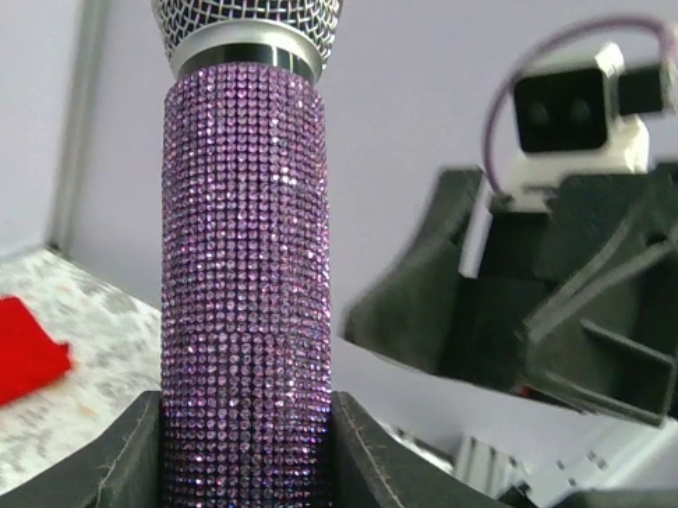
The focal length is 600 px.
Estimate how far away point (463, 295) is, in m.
0.281
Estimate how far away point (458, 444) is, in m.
0.870
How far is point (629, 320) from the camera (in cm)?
21.8
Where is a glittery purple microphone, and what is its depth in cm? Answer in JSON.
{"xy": [247, 28], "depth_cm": 13.5}
